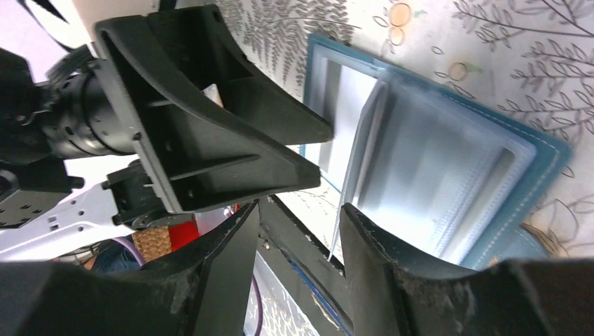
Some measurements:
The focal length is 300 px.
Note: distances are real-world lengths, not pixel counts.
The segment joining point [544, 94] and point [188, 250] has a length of 13.6 centimeters.
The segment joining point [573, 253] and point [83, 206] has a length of 43.2 centimeters.
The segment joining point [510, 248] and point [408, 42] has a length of 11.0 centimeters.
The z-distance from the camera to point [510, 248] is 13.7 centimeters.
